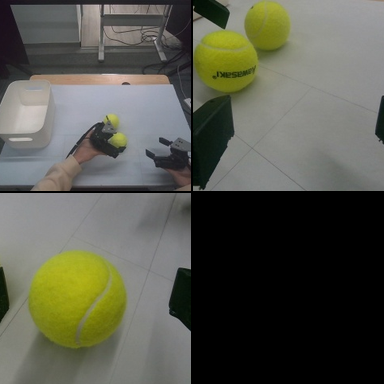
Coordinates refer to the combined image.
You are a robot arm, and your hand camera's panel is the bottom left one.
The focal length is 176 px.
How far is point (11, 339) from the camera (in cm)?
13.8
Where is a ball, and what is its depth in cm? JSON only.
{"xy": [78, 299], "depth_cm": 9.4}
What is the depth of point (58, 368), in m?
0.132
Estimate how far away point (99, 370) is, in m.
0.134
